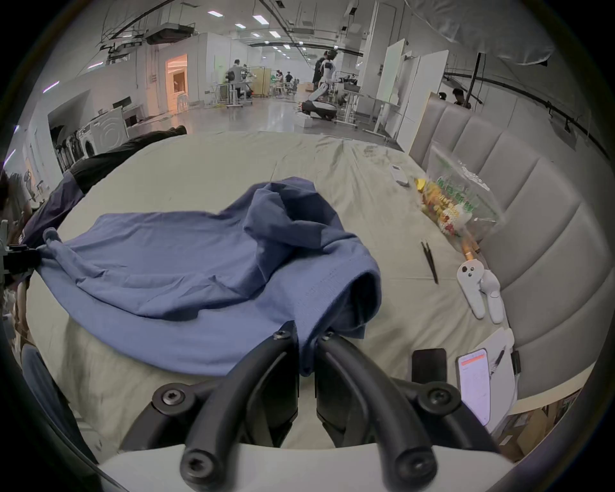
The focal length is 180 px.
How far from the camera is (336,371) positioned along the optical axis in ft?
0.21

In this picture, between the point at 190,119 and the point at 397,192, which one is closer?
the point at 397,192

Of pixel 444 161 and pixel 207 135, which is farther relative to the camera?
pixel 207 135

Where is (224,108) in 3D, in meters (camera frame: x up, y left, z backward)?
(3.752, 2.268, -3.693)

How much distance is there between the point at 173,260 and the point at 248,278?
15.4 centimetres

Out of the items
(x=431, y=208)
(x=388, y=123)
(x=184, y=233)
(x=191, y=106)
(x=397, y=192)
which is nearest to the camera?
(x=184, y=233)

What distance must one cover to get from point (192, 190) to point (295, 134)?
22.74 inches

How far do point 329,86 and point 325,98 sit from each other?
0.38 meters

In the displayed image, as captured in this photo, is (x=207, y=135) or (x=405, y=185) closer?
(x=405, y=185)

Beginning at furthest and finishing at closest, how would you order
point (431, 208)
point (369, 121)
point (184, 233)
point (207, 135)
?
1. point (369, 121)
2. point (207, 135)
3. point (431, 208)
4. point (184, 233)

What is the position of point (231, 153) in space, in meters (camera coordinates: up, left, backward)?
(0.327, 0.267, -0.551)

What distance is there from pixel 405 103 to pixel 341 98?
4.884ft

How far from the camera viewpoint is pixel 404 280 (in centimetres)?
29.9

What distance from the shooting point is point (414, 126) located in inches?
77.68

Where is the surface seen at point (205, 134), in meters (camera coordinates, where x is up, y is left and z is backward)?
(0.564, 0.517, -0.712)

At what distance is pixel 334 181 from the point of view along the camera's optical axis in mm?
481

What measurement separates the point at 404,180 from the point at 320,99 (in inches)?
146.33

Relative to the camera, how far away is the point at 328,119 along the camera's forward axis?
3.09m

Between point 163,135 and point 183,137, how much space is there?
0.32 metres

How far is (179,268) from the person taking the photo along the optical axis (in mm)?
239

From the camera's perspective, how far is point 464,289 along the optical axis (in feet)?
0.94

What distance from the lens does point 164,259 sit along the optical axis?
0.24 metres

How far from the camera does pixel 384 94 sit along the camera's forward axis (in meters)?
2.49
